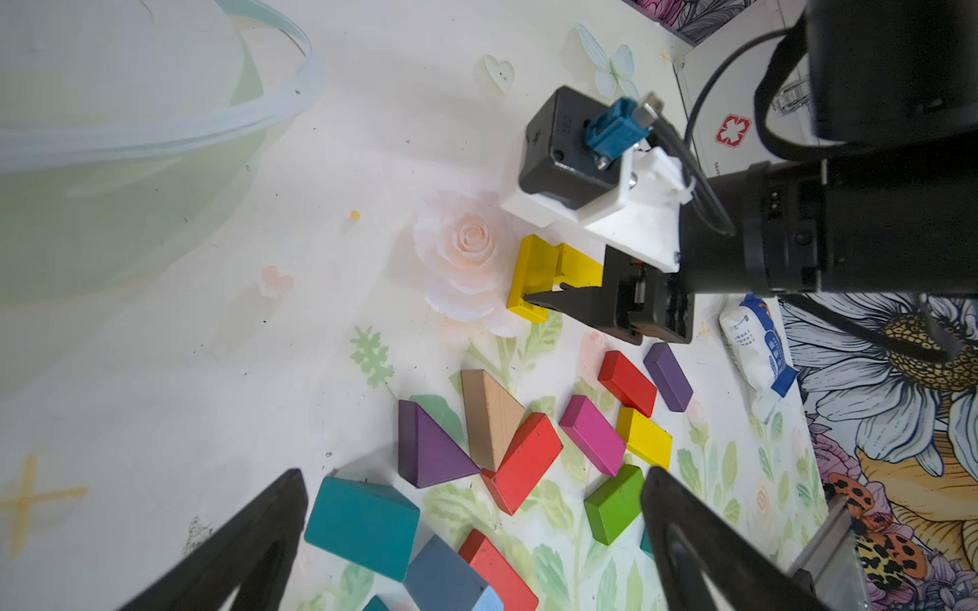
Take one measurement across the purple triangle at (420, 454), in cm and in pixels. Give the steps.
True size ≈ 3.6 cm
Edges: (400, 474), (445, 431)
Size in pixels = √((445 - 400)² + (474 - 431)²) = 62 px
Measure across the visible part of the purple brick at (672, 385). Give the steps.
True size ≈ 6.8 cm
Edges: (652, 346), (685, 409)
Size in pixels = √((685 - 652)² + (409 - 346)²) = 71 px
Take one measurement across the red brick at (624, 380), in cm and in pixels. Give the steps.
True size ≈ 6.7 cm
Edges: (603, 360), (653, 409)
Size in pixels = √((653 - 603)² + (409 - 360)²) = 70 px
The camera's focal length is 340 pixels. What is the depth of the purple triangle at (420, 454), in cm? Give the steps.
Depth = focal length · true size / size in pixels = 340 · 3.6 / 62 = 19.7 cm
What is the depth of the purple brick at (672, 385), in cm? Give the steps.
Depth = focal length · true size / size in pixels = 340 · 6.8 / 71 = 32.6 cm
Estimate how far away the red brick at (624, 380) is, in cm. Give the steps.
Depth = focal length · true size / size in pixels = 340 · 6.7 / 70 = 32.5 cm
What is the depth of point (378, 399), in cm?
20.6
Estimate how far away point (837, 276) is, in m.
0.142
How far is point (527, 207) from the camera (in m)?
0.153
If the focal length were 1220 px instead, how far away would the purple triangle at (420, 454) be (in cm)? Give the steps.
Depth = focal length · true size / size in pixels = 1220 · 3.6 / 62 = 70.8 cm
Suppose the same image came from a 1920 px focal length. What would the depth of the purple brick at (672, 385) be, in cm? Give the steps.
Depth = focal length · true size / size in pixels = 1920 · 6.8 / 71 = 183.9 cm
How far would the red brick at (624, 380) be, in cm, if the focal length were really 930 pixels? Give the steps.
Depth = focal length · true size / size in pixels = 930 · 6.7 / 70 = 89.0 cm
